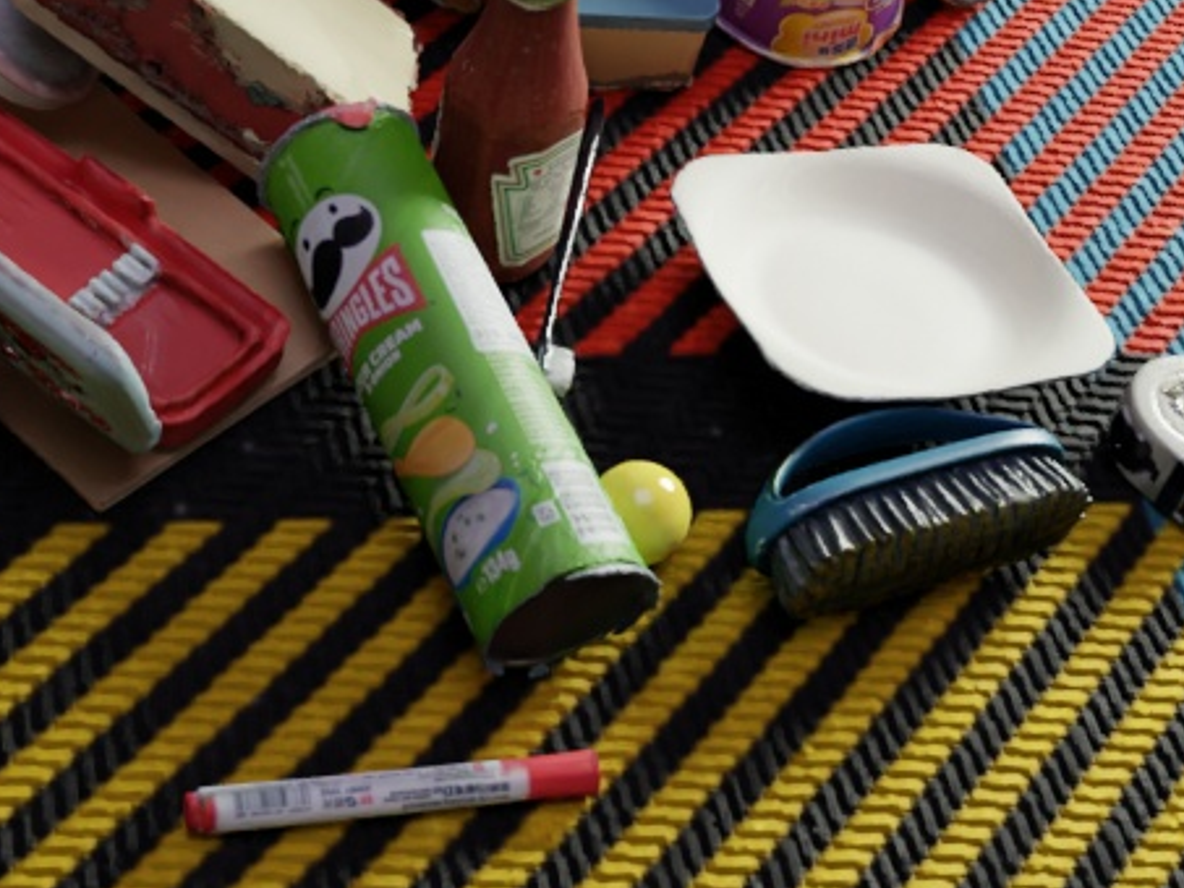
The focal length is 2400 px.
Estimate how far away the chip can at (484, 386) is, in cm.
92.1
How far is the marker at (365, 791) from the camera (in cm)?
83.1
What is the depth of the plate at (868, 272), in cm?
102.5
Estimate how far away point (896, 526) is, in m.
0.912
